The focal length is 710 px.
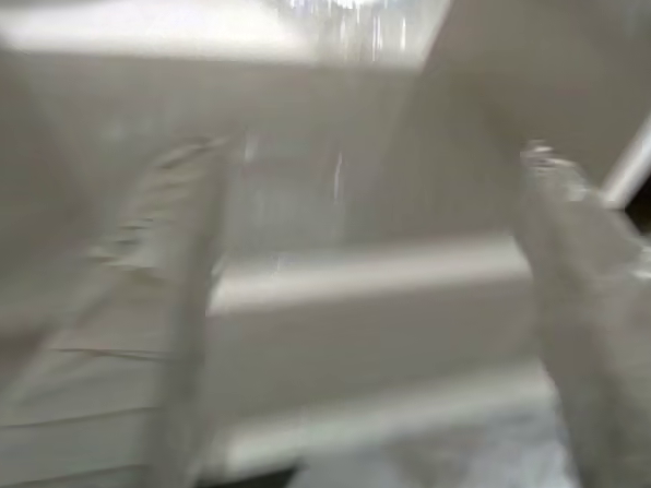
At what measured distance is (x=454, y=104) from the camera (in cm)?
39.3

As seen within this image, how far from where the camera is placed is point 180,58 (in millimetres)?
343

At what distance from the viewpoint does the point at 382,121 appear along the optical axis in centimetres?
37.5

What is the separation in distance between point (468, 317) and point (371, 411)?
0.214 feet

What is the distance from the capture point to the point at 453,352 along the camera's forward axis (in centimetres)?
27.4

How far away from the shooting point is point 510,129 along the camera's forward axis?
14.42 inches

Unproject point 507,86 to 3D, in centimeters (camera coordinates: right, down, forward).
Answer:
(9.5, -8.3, 36.5)

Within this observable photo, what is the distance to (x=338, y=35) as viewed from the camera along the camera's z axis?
0.376 metres

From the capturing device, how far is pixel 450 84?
1.318 ft

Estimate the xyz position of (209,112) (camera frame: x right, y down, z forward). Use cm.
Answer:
(-5.5, -6.3, 32.9)

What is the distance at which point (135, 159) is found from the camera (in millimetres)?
294

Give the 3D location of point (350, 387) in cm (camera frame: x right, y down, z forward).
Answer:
(0.9, 4.9, 24.8)

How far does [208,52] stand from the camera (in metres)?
0.350
